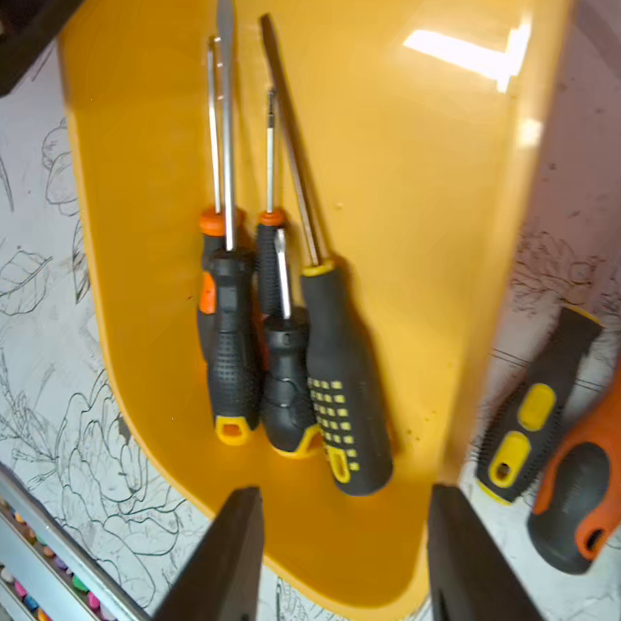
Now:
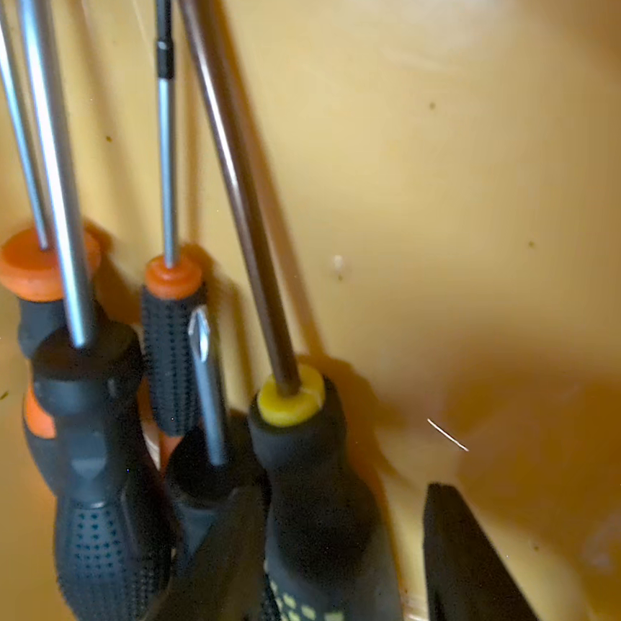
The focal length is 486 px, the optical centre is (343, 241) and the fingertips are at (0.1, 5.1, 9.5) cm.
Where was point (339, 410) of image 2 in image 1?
[343, 276]
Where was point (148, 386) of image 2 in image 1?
[256, 278]
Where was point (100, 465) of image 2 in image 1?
[233, 308]
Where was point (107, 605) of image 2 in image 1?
[230, 399]
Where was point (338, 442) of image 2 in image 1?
[343, 289]
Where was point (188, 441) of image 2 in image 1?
[272, 315]
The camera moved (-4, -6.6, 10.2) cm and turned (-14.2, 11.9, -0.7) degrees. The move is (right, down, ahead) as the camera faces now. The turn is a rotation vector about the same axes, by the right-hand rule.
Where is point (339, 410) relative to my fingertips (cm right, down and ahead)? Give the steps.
In image 1: (343, 276)
Lens distortion: small
Corrected for the turn = (343, 276) rotated by (14.2, -11.9, 0.7) degrees = (240, 153)
Parallax in y = 153 - 410 = -257 px
Pixels from centre = 153 - 241 = -88 px
Depth = (focal length · move down - pixels from centre · move ahead) / parallax = (486 · (-6.6) - (-88) · 10.2) / (-257) = (-3207.6 - (-897.6)) / (-257) = -2310 / (-257) = 9.0 cm
Right of the camera ≈ -0.1 cm
Down from the camera ≈ 2.9 cm
Offset = (right, down, depth) - fingertips = (-0.1, 2.9, 9.0) - (0.1, 5.1, 9.5) = (-0.2, -2.2, -0.5) cm
Between the fingers? no
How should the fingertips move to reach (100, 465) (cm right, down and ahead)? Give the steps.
In image 1: (233, 308)
Lens distortion: small
Corrected for the turn = (233, 308) rotated by (14.2, -11.9, 0.7) degrees = (120, 185)
Parallax in y = 185 - 465 = -280 px
Pixels from centre = 185 - 241 = -56 px
Depth = (focal length · move down - pixels from centre · move ahead) / parallax = (486 · (-6.6) - (-56) · 10.2) / (-280) = (-3207.6 - (-571.2)) / (-280) = -2636.4 / (-280) = 9.4 cm
Right of the camera ≈ -4.7 cm
Down from the camera ≈ 4.1 cm
Offset = (right, down, depth) - fingertips = (-4.7, 4.1, 9.4) - (0.1, 5.1, 9.5) = (-4.8, -1.0, -0.1) cm
Between the fingers? maybe
